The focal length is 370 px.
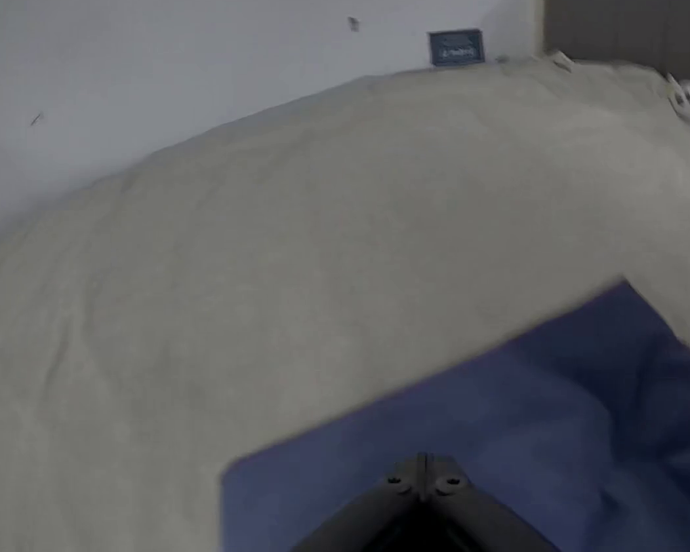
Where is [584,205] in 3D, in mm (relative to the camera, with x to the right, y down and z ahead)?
(212, -68, 283)

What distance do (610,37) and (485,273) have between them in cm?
87.4

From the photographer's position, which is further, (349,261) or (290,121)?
(290,121)

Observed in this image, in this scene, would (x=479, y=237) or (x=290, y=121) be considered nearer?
(x=479, y=237)

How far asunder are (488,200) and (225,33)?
0.927 meters

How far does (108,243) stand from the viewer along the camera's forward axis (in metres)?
0.444

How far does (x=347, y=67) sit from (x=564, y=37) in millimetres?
630

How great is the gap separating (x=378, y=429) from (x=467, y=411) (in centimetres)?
4.5

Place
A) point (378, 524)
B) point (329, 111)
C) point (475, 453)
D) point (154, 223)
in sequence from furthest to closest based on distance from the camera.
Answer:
point (329, 111), point (154, 223), point (475, 453), point (378, 524)

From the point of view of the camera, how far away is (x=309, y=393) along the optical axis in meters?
0.207

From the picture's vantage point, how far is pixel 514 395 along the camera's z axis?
0.166 metres

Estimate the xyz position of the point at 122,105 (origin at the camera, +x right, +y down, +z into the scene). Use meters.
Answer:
(-0.657, -0.478, 0.895)

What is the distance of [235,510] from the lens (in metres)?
0.159

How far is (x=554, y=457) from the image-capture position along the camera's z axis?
13.4cm

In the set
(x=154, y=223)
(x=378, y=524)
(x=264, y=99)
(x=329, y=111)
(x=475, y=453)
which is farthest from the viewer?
(x=264, y=99)

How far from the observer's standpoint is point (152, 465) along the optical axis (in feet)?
0.620

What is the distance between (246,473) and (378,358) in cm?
9.9

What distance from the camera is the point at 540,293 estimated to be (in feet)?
0.726

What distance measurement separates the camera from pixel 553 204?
294mm

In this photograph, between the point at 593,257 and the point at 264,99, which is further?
the point at 264,99

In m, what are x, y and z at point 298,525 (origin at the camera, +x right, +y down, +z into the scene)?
(-0.026, 0.110, 0.143)

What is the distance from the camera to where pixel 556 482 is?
125 millimetres
